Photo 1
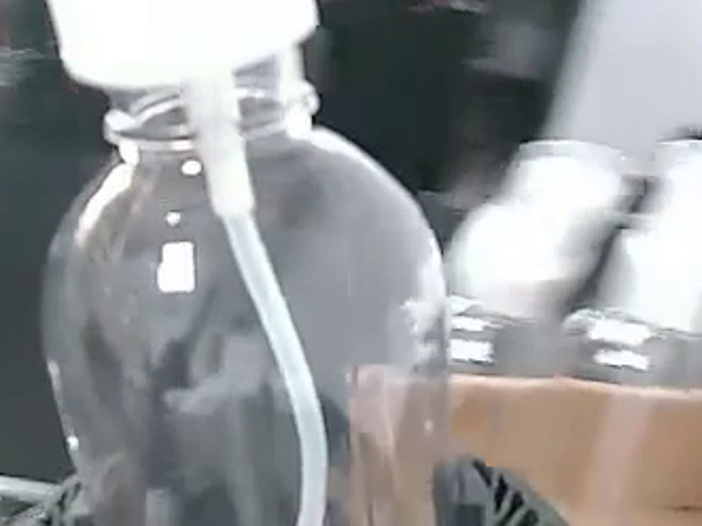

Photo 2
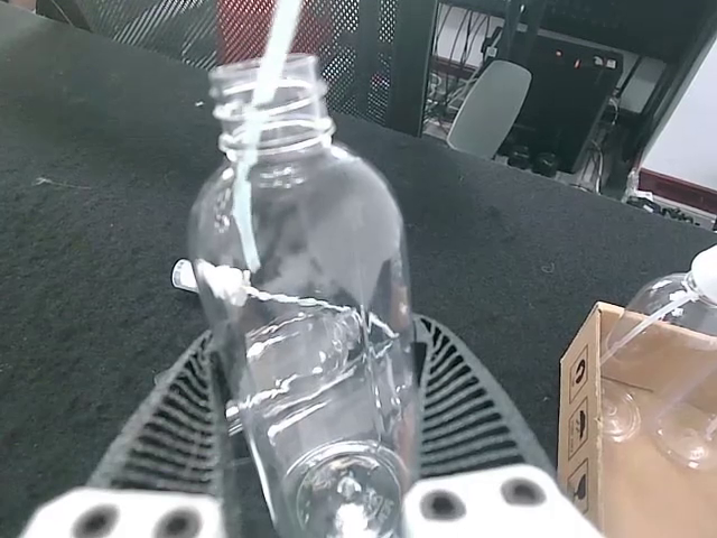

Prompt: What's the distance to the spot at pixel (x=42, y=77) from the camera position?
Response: 47.3 cm

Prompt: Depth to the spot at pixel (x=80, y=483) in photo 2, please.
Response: 23.1 cm

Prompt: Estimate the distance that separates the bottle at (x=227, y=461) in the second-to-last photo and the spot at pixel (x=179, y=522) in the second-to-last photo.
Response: 1.3 cm

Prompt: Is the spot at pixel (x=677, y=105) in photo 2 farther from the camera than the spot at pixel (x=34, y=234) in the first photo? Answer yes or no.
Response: yes

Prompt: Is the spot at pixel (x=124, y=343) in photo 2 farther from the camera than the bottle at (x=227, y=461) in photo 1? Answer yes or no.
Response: yes

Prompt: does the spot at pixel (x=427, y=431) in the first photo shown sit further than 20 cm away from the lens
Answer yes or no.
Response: no

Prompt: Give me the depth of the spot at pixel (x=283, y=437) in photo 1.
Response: 12.4 cm

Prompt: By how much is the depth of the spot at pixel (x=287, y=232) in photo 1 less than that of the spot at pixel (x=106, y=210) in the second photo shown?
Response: 23.7 cm

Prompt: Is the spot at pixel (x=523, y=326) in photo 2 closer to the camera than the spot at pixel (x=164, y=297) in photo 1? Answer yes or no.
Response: no

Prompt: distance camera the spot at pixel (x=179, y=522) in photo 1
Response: 12.9 cm

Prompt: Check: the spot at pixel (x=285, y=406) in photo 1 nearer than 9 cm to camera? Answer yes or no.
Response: no

